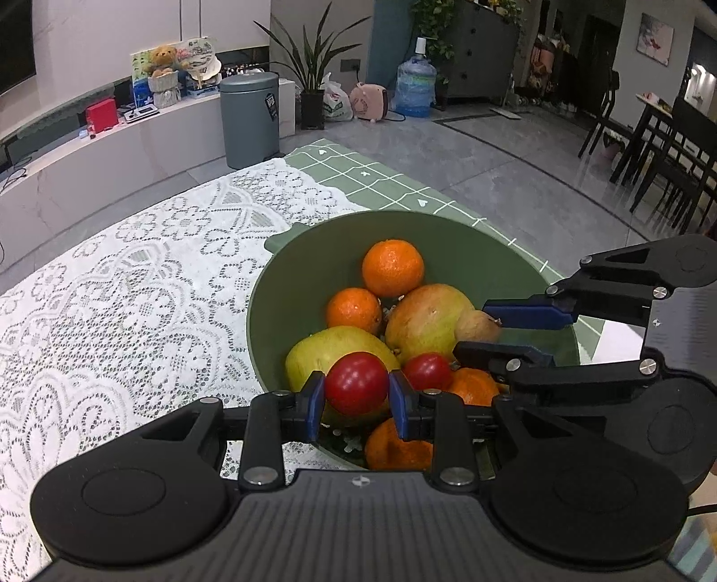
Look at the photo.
What's the distance from my viewpoint to the point at (340, 200)?
approx. 15.9 inches

Is it the case that the point at (544, 286) is closer to the camera than the point at (196, 96)?
yep

Depth to the point at (356, 451), please.
approx. 7.6 inches

When you look at this picture and think about how far things are from the camera, which would you say is nearer, the point at (546, 159) or the point at (579, 142)?
the point at (546, 159)

For this image, determine the depth of the point at (396, 45).
approx. 74.0 inches

